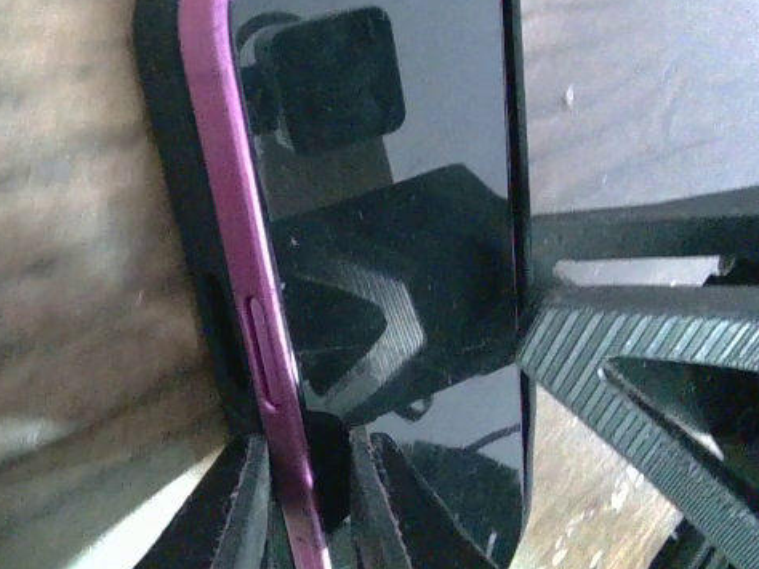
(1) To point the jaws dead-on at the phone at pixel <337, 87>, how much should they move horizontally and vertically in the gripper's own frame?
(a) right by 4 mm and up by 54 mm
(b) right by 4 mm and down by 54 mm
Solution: a
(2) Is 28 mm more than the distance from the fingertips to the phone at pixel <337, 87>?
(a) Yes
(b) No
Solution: b
